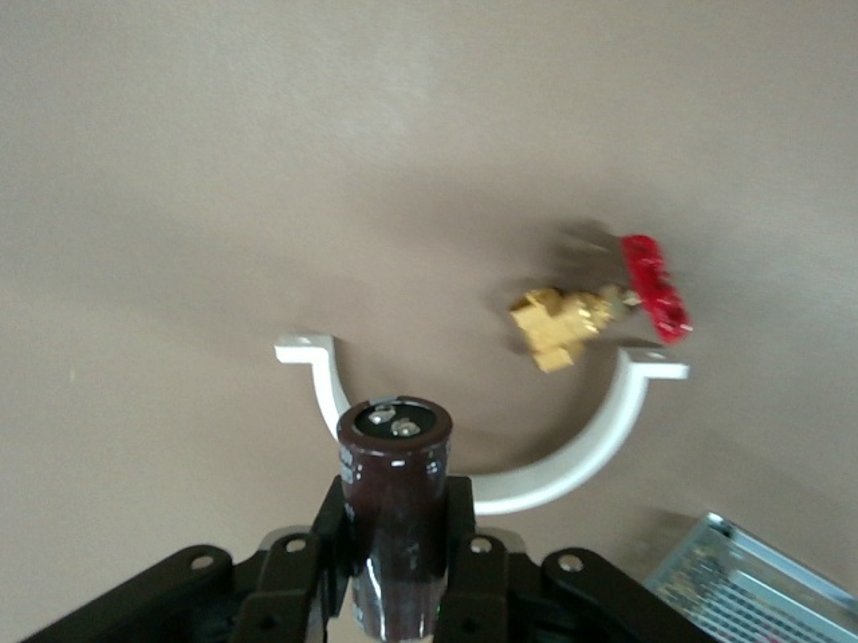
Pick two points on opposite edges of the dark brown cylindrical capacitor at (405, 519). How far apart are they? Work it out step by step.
Actual size ≈ 2.5 cm
Edge pixels: (349, 519), (445, 519)
Apparent size = 445 - 349 = 96 px
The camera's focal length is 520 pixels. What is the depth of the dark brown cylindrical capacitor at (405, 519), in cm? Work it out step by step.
Depth = focal length * actual size / apparent size = 520 * 2.5 / 96 = 13.5 cm
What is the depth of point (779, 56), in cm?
22.2
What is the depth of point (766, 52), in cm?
22.2
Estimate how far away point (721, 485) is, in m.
0.287
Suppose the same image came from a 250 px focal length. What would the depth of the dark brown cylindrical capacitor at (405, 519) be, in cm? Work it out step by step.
Depth = focal length * actual size / apparent size = 250 * 2.5 / 96 = 6.5 cm
